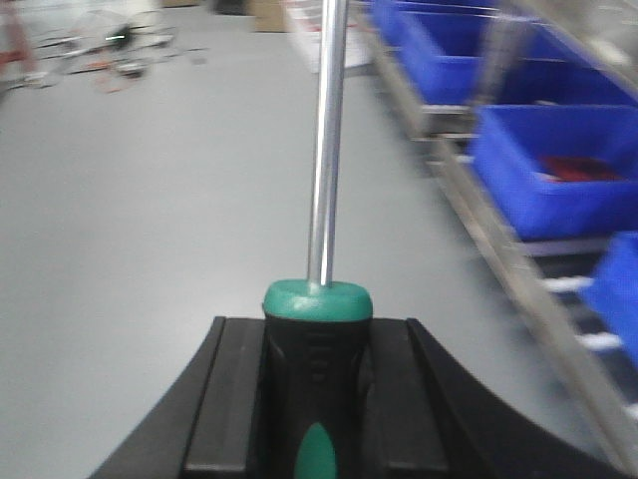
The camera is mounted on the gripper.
What's the distance to point (455, 288) from the camera position, in feet? Number only.
=> 5
Am I right that point (156, 259) is closer to the camera than point (17, 398), or not? Write 1 for yes and 0 for no.
=> 0
Tell me the distance between the camera and point (122, 398). Report lengths in feet. Number only.
=> 4
How far back from the lens is point (478, 366), in feet? Number only.
=> 4
